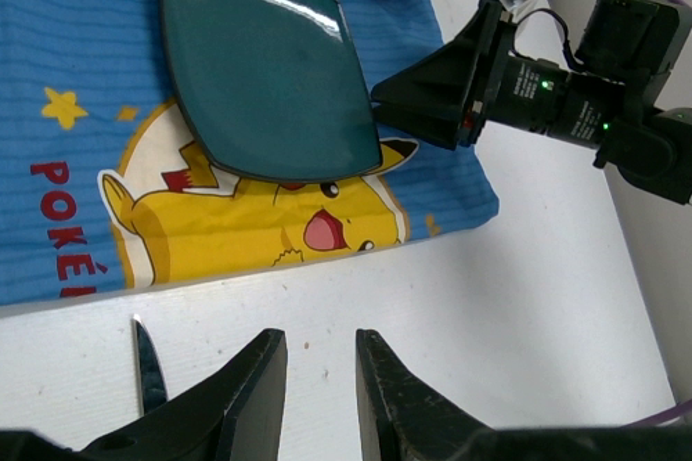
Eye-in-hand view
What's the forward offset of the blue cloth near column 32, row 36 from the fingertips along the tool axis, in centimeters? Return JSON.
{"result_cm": 25}
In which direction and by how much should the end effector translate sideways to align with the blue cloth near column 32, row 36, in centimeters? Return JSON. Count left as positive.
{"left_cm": 18}
